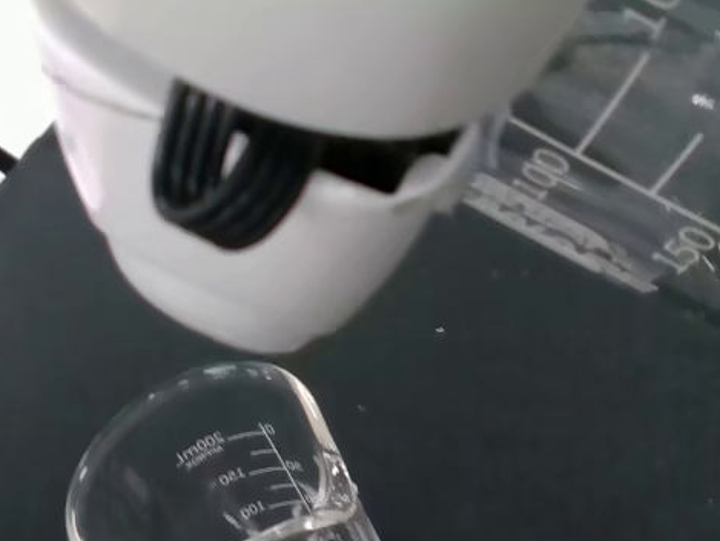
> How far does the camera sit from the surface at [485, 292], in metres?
0.388
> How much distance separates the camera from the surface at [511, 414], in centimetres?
33.6
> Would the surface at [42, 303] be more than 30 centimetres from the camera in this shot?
yes
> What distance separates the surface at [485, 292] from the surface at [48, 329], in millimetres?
217
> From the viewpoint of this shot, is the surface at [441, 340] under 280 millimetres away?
no
